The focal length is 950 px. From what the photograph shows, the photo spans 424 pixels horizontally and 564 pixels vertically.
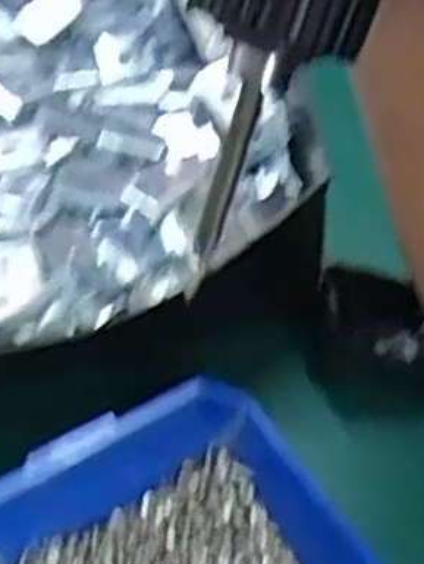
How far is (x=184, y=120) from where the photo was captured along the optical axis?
44.3 cm

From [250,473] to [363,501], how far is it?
0.059m

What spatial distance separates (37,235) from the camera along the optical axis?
0.377 m

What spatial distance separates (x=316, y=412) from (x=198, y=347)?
57 millimetres

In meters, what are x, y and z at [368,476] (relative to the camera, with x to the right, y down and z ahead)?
(0.065, 0.081, 0.390)

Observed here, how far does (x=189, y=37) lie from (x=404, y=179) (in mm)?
231

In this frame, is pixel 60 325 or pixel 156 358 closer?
pixel 60 325

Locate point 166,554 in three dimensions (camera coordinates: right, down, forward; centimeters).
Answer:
(-1.7, 10.2, 34.5)

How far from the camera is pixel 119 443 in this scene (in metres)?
0.327

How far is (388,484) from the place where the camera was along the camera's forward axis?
388 millimetres

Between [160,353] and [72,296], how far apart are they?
0.058 metres

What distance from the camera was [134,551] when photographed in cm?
34.5

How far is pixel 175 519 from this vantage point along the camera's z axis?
347 mm

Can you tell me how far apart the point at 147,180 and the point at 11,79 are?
0.276 feet

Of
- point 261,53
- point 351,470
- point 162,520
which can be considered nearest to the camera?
point 261,53

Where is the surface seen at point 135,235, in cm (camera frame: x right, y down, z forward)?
(-3.1, -1.8, 38.9)

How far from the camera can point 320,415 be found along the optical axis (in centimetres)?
40.2

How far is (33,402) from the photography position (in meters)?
0.393

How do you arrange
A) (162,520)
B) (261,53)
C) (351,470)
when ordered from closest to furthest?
(261,53) < (162,520) < (351,470)

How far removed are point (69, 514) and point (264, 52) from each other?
0.208 m

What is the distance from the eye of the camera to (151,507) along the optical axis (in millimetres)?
350

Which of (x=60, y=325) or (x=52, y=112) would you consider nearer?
(x=60, y=325)

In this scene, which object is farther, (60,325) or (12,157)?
(12,157)
